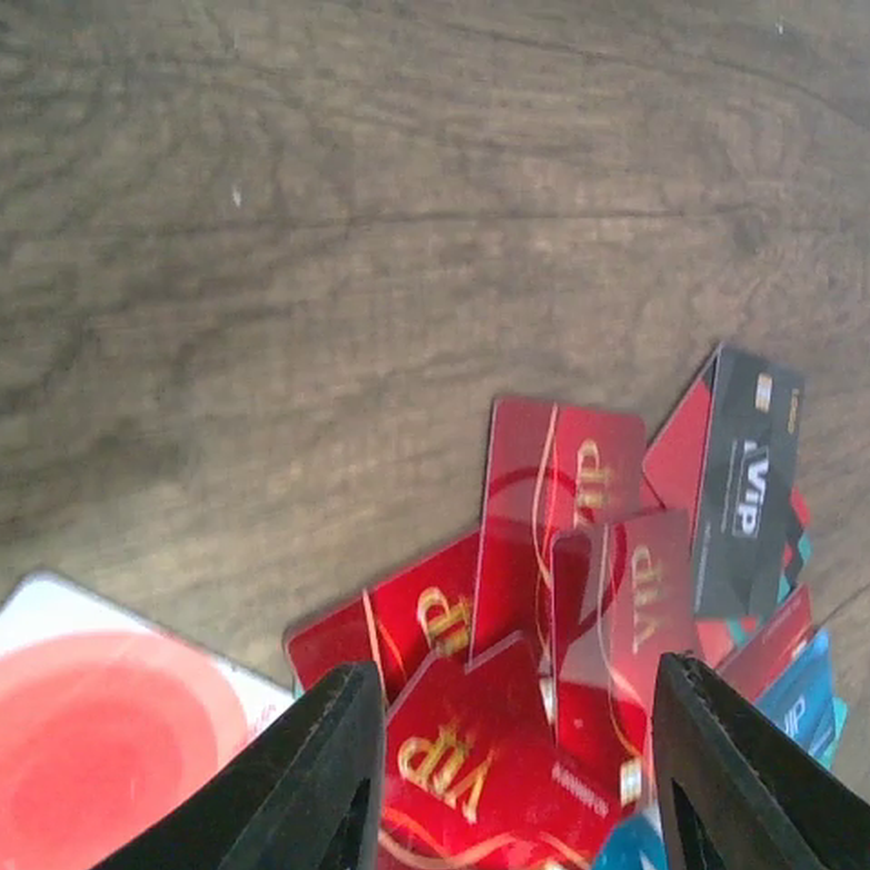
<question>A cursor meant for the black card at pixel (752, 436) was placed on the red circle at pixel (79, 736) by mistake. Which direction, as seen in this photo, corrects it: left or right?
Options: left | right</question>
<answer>right</answer>
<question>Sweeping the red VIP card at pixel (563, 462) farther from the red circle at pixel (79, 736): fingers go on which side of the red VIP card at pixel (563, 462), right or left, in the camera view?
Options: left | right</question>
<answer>left</answer>
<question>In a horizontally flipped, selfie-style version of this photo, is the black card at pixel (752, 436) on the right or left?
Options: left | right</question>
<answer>left</answer>
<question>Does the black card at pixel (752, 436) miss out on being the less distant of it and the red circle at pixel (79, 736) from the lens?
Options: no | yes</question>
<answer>yes</answer>
